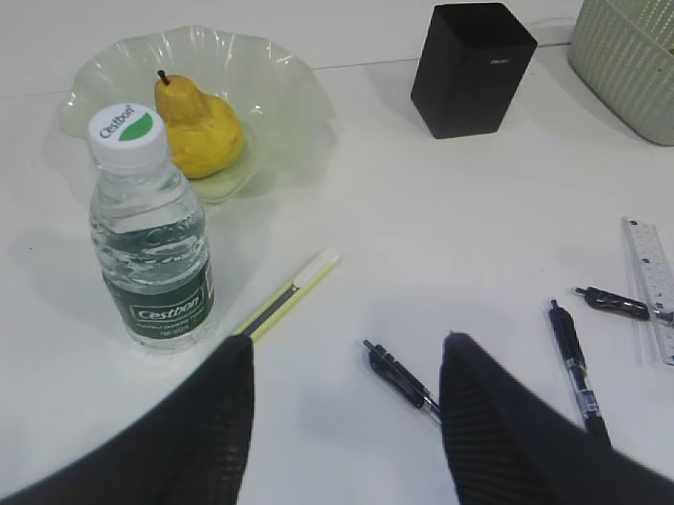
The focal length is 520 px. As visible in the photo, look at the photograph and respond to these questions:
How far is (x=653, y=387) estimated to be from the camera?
38.1cm

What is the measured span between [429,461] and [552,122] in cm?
39.5

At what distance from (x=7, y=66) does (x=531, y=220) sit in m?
0.53

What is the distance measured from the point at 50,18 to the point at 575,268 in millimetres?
601

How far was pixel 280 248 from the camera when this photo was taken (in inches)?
16.52

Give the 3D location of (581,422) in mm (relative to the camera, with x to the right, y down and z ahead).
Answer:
(166, 127, 356)

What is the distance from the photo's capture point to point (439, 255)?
1.427 ft

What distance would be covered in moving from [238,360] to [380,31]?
608 mm

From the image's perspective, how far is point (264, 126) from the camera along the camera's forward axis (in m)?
0.50

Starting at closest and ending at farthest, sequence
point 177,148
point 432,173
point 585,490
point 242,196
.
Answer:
point 585,490, point 177,148, point 242,196, point 432,173

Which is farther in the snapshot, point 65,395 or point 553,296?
point 553,296

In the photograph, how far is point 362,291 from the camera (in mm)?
403

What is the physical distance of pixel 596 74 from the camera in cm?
59.2

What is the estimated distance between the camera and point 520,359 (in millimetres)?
383

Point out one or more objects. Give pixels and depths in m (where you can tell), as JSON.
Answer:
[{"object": "pear", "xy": [201, 126], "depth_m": 0.411}, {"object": "upright water bottle", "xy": [153, 237]}, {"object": "plate", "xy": [285, 84], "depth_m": 0.490}, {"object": "black pen", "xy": [400, 379], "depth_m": 0.352}]

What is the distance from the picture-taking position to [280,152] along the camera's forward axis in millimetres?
480

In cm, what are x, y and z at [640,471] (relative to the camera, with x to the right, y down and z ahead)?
(4.0, 3.1, 6.8)

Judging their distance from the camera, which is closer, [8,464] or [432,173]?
[8,464]
